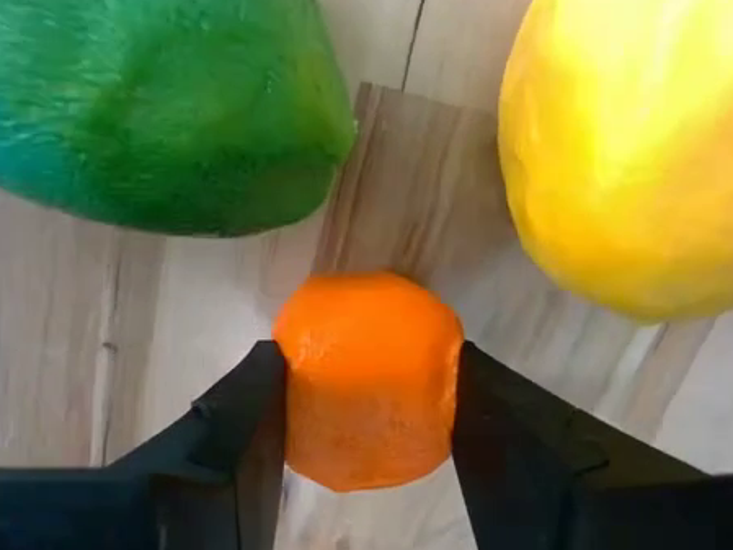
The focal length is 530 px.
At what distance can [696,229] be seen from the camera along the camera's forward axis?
0.252 ft

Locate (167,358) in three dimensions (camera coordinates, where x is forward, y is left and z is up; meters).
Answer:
(0.124, 0.048, -0.020)

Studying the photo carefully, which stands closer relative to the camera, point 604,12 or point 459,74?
point 604,12

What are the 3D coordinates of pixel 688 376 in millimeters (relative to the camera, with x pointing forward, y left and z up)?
(145, -85, -27)

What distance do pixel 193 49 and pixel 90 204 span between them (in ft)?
0.080

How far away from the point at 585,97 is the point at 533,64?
0.049ft

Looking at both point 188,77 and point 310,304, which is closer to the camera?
point 188,77

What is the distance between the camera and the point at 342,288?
10.1 cm

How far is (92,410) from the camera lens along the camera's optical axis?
5.01 inches

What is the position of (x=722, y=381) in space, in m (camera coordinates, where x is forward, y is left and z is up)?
(0.148, -0.095, -0.028)

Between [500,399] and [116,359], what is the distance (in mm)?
90

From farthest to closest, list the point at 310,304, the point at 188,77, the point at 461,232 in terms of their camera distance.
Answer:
the point at 461,232 → the point at 310,304 → the point at 188,77

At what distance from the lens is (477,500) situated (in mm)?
88

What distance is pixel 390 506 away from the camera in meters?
0.153

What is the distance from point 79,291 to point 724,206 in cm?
12.1

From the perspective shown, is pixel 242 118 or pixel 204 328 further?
pixel 204 328

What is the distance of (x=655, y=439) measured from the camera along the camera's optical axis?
154mm

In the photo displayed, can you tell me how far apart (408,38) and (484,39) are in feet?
0.048

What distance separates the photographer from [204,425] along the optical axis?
68 mm

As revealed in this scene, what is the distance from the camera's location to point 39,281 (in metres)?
0.112

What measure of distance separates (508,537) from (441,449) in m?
0.026

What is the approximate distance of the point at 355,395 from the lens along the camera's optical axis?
0.315 ft

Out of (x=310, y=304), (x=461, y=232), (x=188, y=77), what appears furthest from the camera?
(x=461, y=232)
